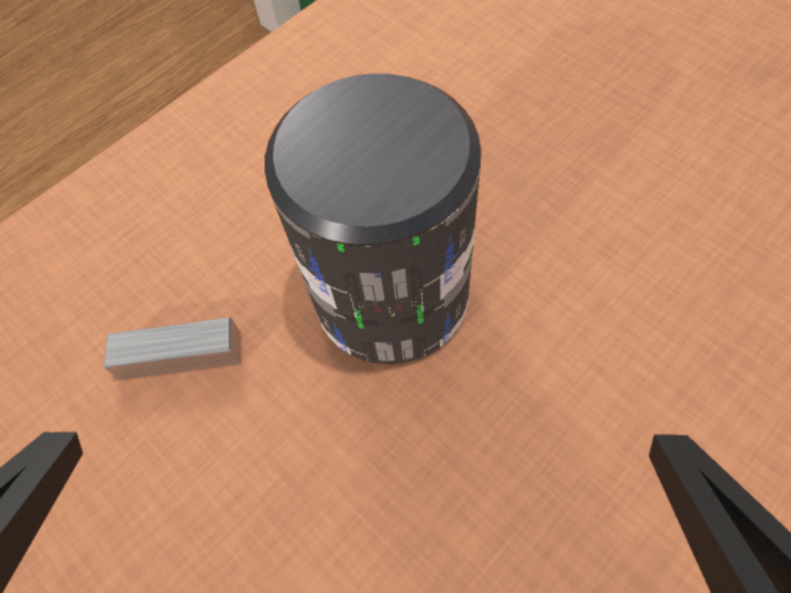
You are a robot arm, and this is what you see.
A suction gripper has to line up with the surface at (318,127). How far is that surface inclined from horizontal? 0 deg
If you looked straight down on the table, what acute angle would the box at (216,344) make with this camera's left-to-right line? 7 deg
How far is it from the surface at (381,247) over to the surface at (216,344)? 11.8 cm
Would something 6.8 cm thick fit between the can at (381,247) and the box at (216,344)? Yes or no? no
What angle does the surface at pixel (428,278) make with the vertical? 0 deg
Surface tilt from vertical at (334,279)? 0 deg
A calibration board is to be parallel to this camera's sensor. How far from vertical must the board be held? 62 deg
